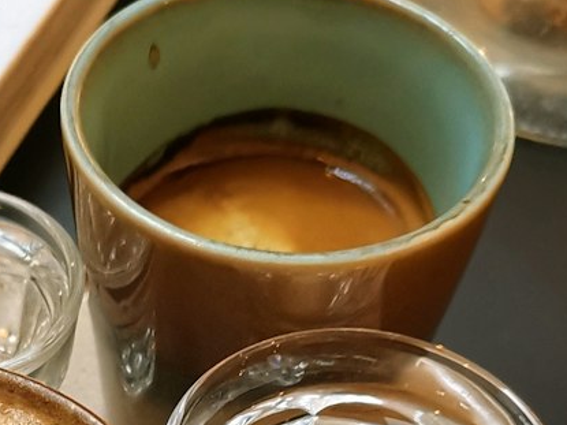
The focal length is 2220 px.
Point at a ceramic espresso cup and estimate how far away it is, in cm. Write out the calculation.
Location: (242, 78)
Opposite edges: (94, 301), (452, 32)
Span in pixels = sqrt((452 - 94)^2 + (301 - 32)^2) = 448 px
Physical span: about 7.6 cm
Distance = focal length * physical span / span in pixels = 2220 * 7.6 / 448 = 37.7 cm
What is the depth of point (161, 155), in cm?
39.8
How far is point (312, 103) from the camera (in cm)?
39.6
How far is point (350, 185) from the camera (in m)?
0.40
